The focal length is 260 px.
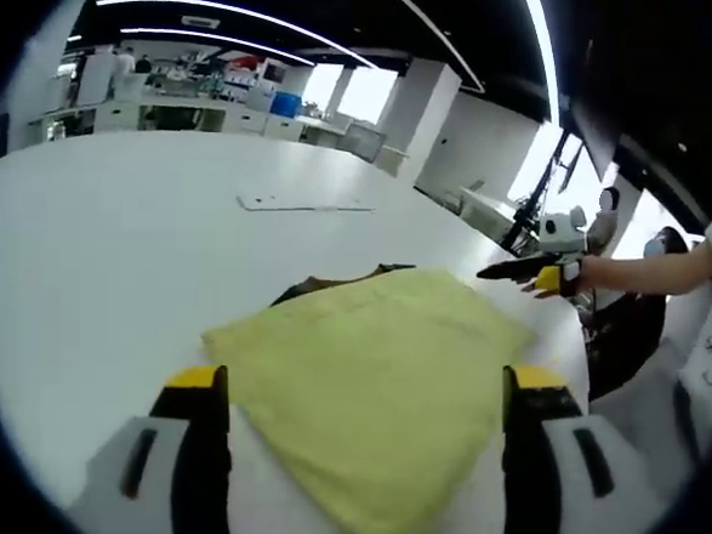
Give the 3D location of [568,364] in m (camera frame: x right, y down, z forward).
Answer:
(0.373, 0.176, 0.311)

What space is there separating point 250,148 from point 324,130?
2.158m

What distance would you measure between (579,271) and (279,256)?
405mm

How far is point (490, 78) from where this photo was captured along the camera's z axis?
124.14 inches

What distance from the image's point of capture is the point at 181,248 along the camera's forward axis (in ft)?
0.745

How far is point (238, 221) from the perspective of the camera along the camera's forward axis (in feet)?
1.026

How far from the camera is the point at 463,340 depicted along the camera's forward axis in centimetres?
27.5

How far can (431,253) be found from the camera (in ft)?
1.527

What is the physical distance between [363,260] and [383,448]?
0.246 metres

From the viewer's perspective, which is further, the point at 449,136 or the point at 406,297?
the point at 449,136

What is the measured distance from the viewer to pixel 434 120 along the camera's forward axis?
3915 mm

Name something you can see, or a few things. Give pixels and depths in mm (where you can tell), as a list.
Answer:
- white tabletop [109,244]
- folded yellow garment [382,371]: 199 mm

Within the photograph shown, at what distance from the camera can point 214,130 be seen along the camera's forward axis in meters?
1.843

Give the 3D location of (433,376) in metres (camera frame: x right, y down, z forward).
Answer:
(0.071, 0.102, 0.213)

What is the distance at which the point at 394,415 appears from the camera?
167 millimetres

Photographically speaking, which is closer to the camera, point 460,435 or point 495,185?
point 460,435

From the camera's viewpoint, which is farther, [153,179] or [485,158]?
[485,158]

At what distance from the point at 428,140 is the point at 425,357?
4.771 meters
